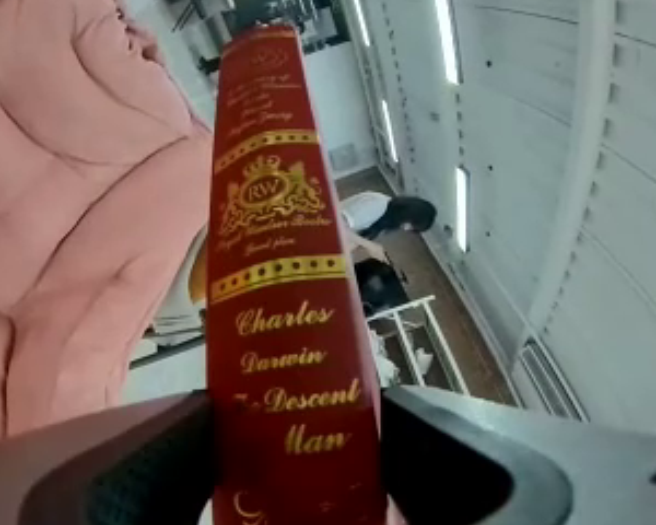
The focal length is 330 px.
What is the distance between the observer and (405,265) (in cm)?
519.7

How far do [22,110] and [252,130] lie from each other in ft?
1.528

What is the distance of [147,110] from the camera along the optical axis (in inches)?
17.45

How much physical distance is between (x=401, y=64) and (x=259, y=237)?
546.4 centimetres

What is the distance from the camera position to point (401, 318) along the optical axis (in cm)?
453.8

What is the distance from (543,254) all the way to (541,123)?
1.294 metres

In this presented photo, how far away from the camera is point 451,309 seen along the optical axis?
15.383ft

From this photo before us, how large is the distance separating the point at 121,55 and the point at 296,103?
42.8 centimetres

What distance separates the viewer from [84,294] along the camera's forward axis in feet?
1.531

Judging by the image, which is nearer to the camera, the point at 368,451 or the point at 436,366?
the point at 368,451

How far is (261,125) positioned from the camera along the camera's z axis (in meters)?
0.123

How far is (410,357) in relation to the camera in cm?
411.0

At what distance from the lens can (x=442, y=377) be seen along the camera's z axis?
158.14 inches

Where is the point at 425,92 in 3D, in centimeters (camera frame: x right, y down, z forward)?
(139.8, -234.8, 420.9)

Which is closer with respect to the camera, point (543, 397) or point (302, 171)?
point (302, 171)

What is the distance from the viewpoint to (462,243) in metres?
4.099

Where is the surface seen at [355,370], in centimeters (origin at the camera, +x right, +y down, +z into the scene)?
(0.9, 3.4, 10.3)

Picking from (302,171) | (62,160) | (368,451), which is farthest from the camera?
(62,160)

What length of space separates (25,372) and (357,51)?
5.392 metres

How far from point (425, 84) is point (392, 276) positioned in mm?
2793

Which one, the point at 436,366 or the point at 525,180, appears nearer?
the point at 525,180

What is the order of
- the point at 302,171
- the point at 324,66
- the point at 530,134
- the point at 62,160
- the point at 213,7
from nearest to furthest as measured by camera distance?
1. the point at 302,171
2. the point at 62,160
3. the point at 530,134
4. the point at 213,7
5. the point at 324,66

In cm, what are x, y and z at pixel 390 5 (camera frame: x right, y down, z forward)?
(96.0, -363.5, 390.1)
